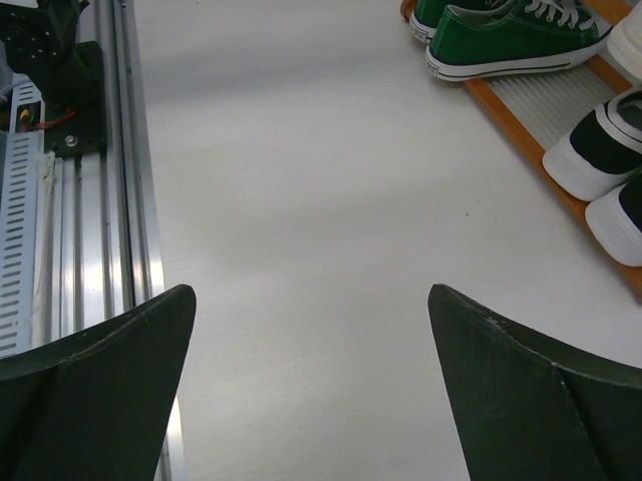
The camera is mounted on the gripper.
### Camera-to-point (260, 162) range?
~18.4 inches

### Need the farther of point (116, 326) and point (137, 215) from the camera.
point (137, 215)

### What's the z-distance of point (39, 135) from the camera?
~19.2 inches

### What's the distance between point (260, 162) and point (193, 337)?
~8.4 inches

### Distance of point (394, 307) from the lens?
~15.3 inches

